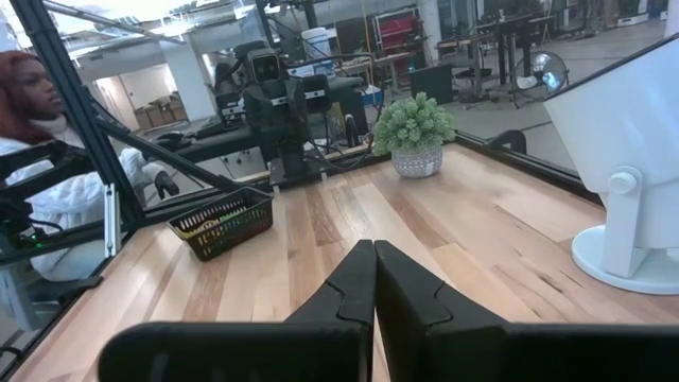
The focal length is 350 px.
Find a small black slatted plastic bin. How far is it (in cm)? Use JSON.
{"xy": [223, 223], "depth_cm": 52.7}
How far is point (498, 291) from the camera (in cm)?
33.8
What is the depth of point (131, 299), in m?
0.473
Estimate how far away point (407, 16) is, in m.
3.662
